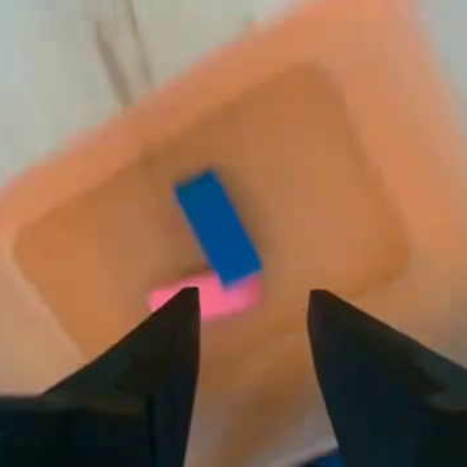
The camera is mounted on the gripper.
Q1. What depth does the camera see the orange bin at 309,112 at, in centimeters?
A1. 17.2 centimeters

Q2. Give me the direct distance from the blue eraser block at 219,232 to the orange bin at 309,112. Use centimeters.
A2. 6.2 centimeters

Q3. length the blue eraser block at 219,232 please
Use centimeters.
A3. 4.8 centimeters

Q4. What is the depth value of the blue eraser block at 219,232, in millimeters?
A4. 181 millimeters

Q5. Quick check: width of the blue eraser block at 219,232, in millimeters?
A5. 19 millimeters

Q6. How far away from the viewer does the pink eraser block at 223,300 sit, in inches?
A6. 7.8 inches

